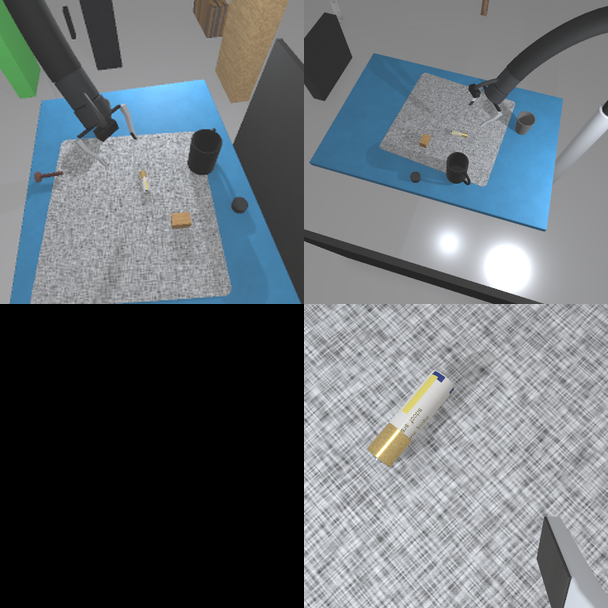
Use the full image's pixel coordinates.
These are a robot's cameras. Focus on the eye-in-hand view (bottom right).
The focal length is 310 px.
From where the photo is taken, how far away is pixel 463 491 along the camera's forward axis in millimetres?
196

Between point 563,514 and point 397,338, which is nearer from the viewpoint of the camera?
point 563,514

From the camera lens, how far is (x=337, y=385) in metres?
0.209

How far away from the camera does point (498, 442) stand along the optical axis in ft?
0.660

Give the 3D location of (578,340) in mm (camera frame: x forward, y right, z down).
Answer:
(214, 84, -78)

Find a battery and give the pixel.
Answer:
(411, 418)

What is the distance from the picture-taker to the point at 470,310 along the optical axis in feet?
0.718

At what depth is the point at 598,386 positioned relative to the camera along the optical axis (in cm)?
20.8

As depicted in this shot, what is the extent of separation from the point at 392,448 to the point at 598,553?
0.138 m

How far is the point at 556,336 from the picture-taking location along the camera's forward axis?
21.5cm

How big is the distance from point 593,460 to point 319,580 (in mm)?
185

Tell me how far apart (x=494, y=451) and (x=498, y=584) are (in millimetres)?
80

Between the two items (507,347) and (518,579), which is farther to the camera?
(507,347)

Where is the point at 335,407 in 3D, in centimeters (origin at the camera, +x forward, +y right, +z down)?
(20.6, -8.1, -3.3)

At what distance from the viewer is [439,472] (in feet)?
0.649

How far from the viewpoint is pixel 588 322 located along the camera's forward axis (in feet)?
0.710

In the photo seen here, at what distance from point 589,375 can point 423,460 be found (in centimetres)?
12.4
